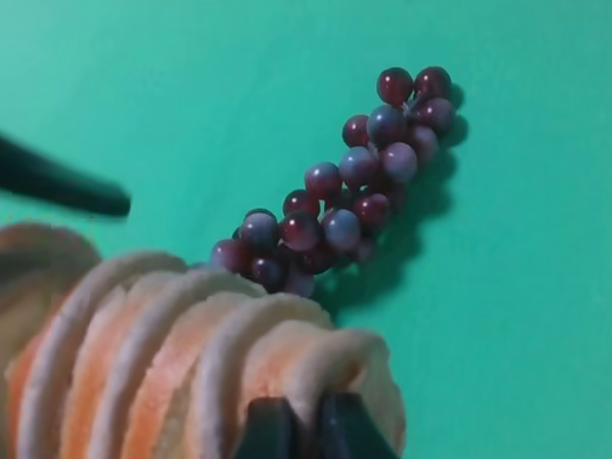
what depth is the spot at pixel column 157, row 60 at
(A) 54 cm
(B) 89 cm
(A) 54 cm
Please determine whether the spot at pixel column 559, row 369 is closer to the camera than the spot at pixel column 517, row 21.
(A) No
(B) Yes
(B) Yes
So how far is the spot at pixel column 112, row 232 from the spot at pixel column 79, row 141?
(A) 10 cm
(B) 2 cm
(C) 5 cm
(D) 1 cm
(A) 10 cm
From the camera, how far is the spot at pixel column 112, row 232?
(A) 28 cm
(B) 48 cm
(B) 48 cm
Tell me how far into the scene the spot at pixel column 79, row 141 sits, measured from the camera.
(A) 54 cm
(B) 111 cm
(A) 54 cm
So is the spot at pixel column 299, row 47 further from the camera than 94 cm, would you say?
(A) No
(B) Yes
(A) No
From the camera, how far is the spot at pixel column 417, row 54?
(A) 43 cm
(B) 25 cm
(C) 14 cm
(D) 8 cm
(A) 43 cm
